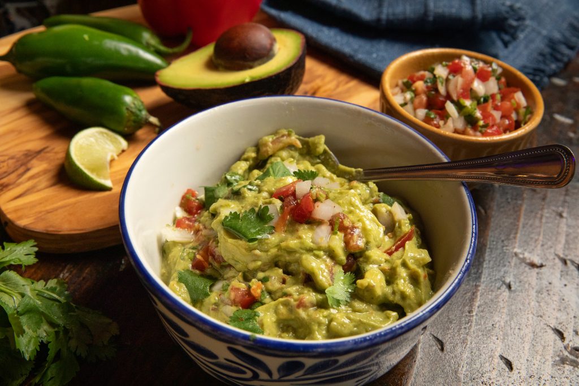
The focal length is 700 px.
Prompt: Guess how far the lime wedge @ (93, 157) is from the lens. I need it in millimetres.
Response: 389 mm.

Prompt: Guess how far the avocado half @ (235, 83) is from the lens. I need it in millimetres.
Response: 413 mm.

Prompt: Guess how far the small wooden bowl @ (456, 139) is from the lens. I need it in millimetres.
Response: 365 mm.

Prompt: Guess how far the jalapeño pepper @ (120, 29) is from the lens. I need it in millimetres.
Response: 484 mm.

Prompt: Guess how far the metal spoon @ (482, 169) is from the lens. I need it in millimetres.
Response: 300 mm.

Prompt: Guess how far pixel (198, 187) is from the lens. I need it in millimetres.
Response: 353 mm.

